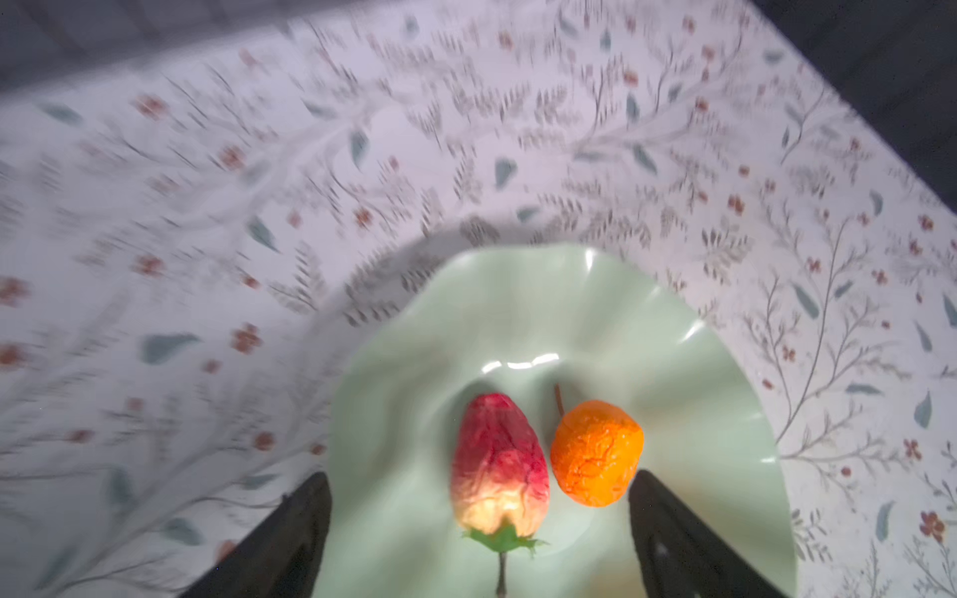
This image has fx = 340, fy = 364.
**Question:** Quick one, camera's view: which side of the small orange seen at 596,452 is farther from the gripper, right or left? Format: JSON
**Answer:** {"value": "right"}

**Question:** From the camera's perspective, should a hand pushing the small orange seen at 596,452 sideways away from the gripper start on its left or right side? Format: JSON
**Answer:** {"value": "left"}

